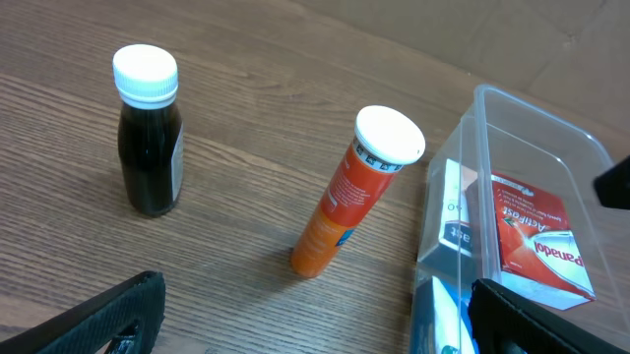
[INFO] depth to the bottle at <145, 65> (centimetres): 15.8
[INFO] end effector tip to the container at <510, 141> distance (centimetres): 29.6
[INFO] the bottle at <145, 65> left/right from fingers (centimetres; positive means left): +8.4
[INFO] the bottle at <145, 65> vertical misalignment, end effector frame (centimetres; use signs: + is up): +5.3
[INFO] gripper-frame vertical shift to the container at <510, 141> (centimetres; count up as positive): -3.2
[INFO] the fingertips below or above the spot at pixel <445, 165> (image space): below
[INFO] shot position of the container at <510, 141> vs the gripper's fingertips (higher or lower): higher
